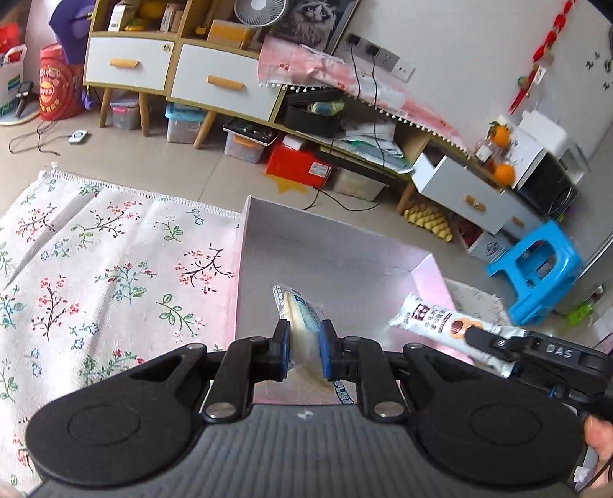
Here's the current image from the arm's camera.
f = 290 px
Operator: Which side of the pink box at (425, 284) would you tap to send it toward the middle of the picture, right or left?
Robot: Right
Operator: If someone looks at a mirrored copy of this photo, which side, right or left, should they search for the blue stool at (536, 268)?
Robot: Left
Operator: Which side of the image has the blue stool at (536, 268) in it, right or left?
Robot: Right
